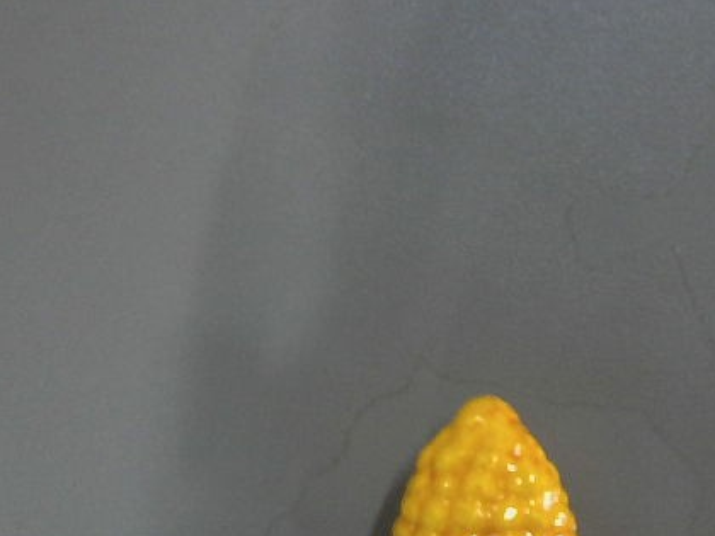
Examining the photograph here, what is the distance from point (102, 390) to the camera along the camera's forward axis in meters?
0.187

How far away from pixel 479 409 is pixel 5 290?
11.4 cm

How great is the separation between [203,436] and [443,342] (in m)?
0.060

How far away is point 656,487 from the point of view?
0.173 meters

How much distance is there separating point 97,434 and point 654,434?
0.129 metres

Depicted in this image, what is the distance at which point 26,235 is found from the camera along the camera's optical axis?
7.37 inches

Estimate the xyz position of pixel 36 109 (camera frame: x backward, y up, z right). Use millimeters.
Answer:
(-186, 36, -73)

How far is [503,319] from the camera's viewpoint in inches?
6.92

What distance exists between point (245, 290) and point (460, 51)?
0.236ft

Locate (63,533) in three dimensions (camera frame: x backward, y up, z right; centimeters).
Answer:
(-18.9, -6.4, -7.0)

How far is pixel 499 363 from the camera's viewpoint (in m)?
0.176

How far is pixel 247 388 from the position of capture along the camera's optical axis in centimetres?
18.3

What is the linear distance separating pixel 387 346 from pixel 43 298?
0.267 ft

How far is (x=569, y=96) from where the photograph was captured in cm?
17.3

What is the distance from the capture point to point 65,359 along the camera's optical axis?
187 mm

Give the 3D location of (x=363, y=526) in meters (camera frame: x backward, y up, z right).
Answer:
(-0.181, -0.061, 0.001)

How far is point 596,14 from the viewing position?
0.563 feet
